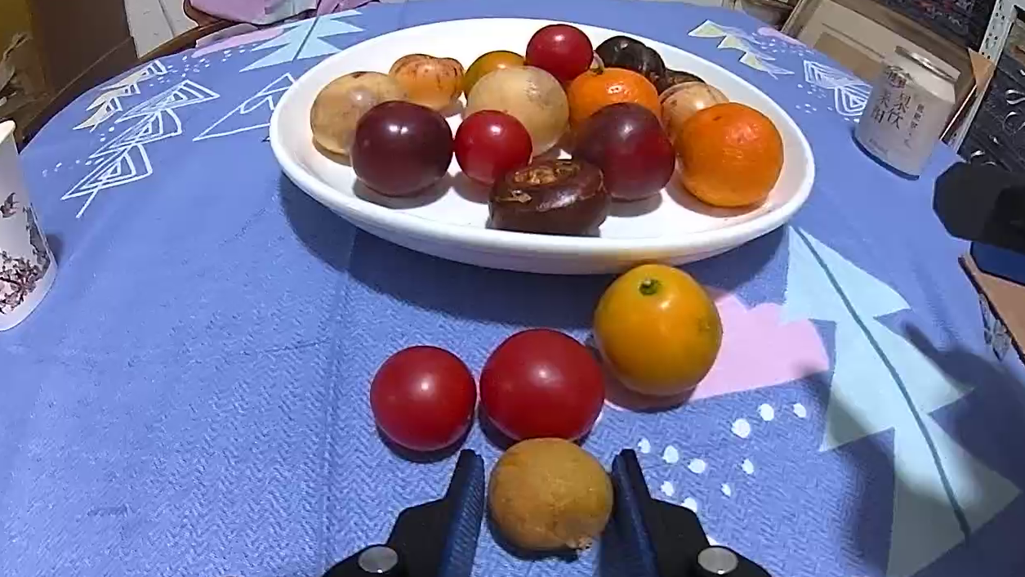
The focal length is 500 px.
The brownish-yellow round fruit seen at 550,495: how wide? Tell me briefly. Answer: The real-world width of the brownish-yellow round fruit seen at 550,495 is close to 2.8 centimeters.
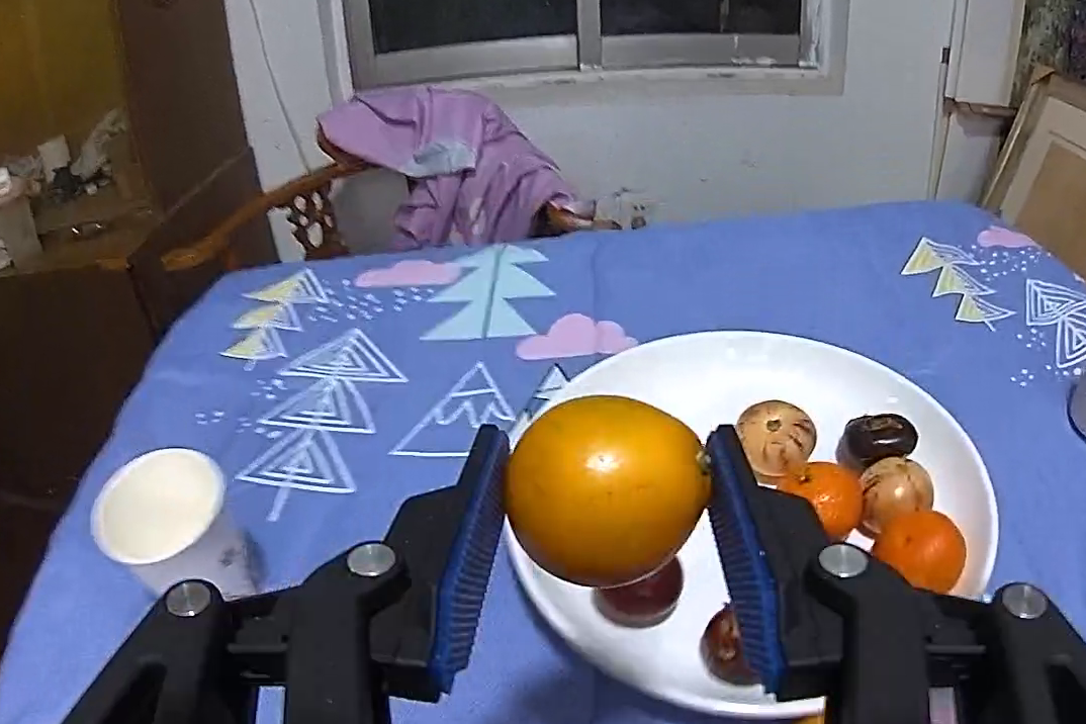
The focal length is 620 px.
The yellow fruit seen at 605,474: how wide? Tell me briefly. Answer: The real-world width of the yellow fruit seen at 605,474 is close to 3.5 centimeters.
